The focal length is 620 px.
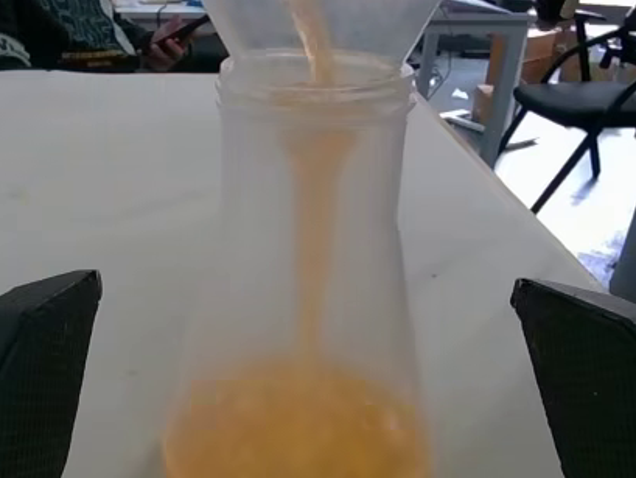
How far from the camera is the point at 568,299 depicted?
0.294 ft

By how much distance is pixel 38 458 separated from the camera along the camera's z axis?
6.9cm

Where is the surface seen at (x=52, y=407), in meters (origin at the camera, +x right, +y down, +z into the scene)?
(-0.033, 0.021, 0.074)

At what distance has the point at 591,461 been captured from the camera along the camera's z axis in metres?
0.081

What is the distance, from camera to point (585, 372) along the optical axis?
0.084 meters

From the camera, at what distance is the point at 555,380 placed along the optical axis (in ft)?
0.302

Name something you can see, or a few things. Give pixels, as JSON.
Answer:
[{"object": "funnel", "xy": [322, 13]}]

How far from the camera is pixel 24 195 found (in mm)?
382

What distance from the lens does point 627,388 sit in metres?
0.074

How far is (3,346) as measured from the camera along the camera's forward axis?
64mm
